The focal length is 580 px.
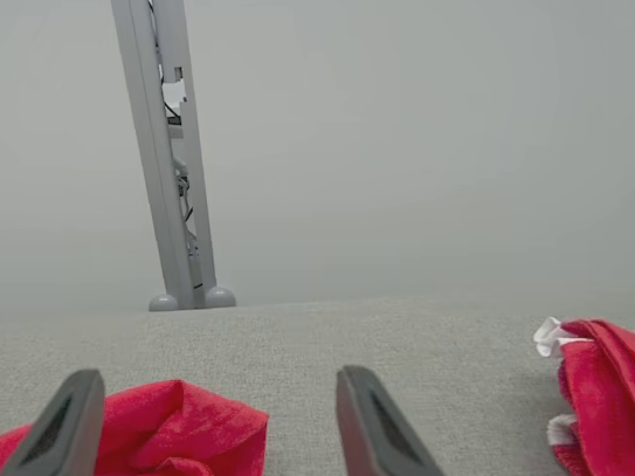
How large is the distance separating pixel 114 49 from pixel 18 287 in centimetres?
31.6

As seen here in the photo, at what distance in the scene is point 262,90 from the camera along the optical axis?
0.646 metres

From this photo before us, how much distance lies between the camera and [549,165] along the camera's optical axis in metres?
0.699

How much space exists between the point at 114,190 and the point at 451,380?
475 millimetres

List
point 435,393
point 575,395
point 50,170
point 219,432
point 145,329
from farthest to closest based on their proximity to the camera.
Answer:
1. point 50,170
2. point 145,329
3. point 435,393
4. point 575,395
5. point 219,432

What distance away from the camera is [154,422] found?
8.43 inches

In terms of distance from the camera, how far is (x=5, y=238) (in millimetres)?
666

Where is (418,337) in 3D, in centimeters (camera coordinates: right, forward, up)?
(6.3, 37.8, -6.4)

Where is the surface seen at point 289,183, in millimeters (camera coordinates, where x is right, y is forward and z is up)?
(-35, 684, 62)

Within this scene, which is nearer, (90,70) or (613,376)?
(613,376)

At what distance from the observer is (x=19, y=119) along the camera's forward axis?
24.51 inches

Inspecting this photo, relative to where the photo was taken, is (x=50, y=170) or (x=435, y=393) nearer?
(x=435, y=393)

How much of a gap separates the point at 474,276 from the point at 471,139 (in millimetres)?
164

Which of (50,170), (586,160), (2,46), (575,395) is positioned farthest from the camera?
(586,160)

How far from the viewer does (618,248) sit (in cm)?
74.2

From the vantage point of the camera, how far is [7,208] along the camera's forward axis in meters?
0.655

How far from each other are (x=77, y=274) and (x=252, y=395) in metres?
0.467

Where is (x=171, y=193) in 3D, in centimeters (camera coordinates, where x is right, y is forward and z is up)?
(-17.2, 67.6, 5.3)

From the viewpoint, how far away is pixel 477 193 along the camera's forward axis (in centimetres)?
70.5

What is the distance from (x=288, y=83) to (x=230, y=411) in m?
0.480

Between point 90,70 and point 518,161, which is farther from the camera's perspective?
point 518,161

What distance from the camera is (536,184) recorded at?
0.706 m

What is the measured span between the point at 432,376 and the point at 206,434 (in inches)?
6.19
